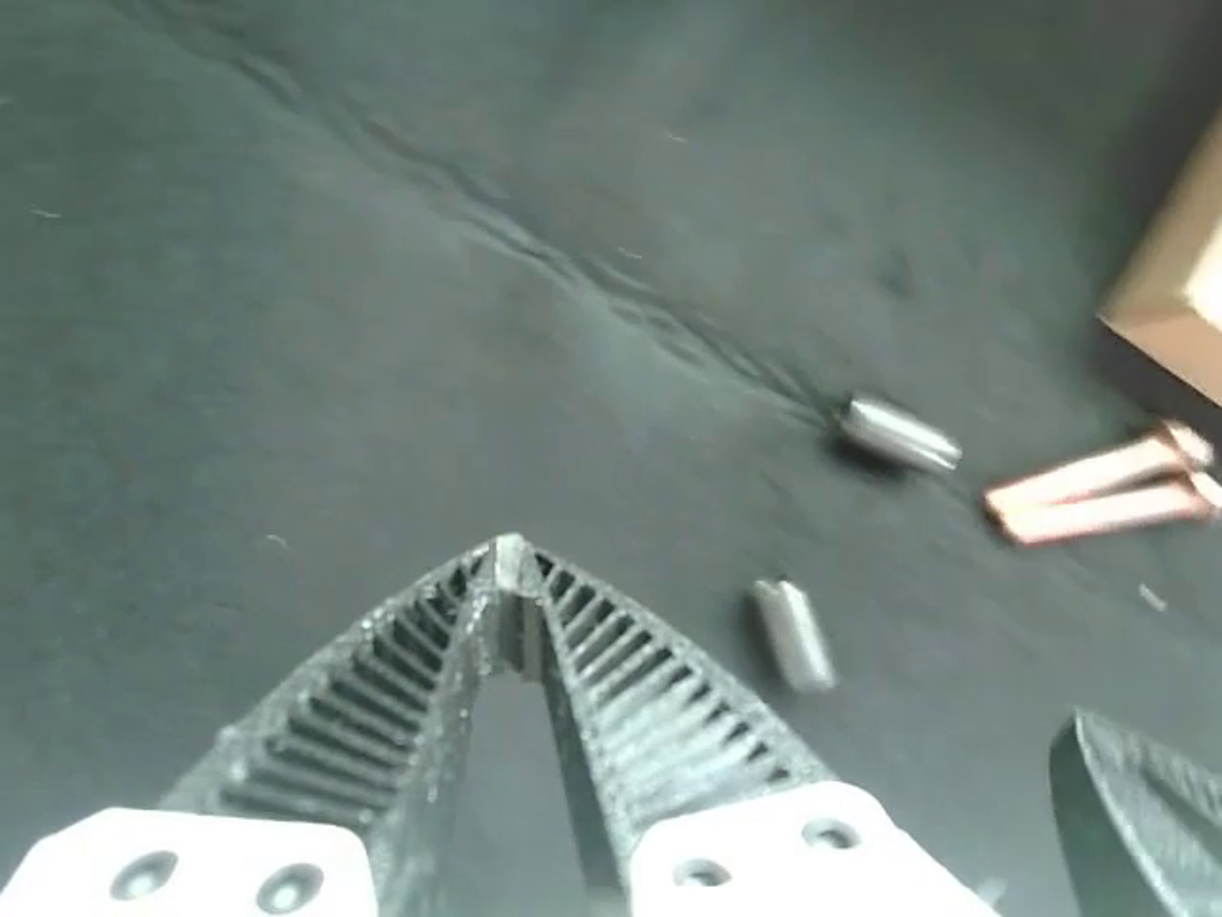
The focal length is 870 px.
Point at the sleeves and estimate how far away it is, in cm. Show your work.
Location: (793, 637)
Opposite edges: (773, 582), (816, 692)
Size in pixels = sqrt((816 - 773)^2 + (692 - 582)^2) = 118 px
Physical size ≈ 3.6 cm
Distance = focal length * physical size / size in pixels = 870 * 3.6 / 118 = 26.5 cm
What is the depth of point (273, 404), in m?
0.27
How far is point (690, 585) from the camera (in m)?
0.28
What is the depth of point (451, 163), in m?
0.28
